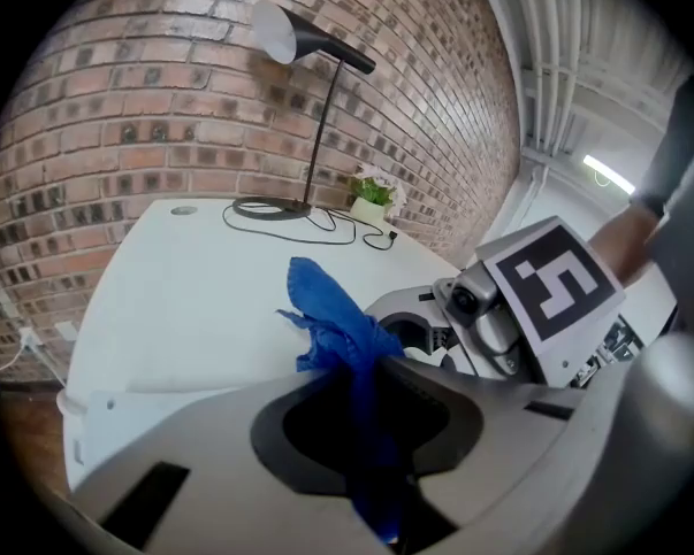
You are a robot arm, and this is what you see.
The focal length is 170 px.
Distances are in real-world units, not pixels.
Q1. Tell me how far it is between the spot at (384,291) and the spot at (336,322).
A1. 19.0 centimeters.

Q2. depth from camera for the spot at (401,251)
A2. 47.5 centimeters.

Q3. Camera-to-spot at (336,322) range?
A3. 10.2 centimeters.

